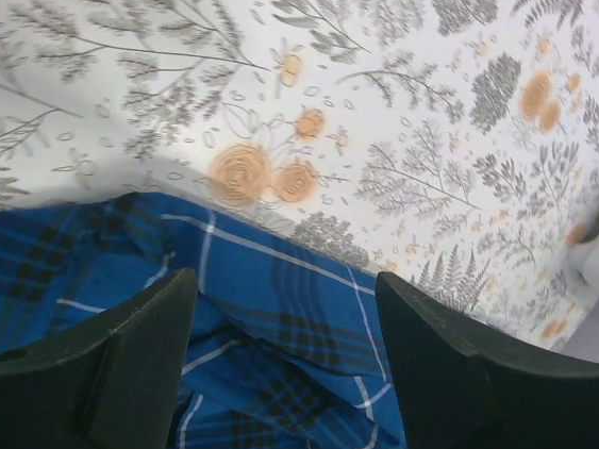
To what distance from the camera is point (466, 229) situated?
40.7cm

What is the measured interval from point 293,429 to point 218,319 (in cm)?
7.9

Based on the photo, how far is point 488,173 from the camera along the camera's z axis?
0.388m

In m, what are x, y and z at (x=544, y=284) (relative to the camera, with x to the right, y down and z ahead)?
(0.329, 0.081, 0.563)

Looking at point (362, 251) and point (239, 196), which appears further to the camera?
point (362, 251)

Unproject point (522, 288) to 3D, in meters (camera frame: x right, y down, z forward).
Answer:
(0.284, 0.082, 0.533)

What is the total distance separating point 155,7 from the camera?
0.631 ft

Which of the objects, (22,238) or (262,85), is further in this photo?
(262,85)

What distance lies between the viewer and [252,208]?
0.267 metres

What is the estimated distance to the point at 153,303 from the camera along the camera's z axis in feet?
0.348

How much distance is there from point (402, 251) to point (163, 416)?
0.288 m

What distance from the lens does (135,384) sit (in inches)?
3.63

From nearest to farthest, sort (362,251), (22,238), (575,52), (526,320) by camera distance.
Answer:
(22,238), (362,251), (575,52), (526,320)

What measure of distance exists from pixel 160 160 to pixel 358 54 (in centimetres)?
13.8

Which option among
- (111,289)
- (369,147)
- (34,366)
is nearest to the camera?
(34,366)

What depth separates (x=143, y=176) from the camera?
22.2cm

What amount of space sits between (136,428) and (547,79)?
0.420m

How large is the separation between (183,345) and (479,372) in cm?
9.4

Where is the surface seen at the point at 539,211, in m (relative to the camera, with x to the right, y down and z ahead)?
(0.269, -0.015, 0.471)

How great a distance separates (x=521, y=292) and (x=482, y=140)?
0.267 m

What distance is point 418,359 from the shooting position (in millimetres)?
103

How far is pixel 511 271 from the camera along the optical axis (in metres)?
0.497

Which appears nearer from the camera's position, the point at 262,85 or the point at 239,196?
the point at 262,85
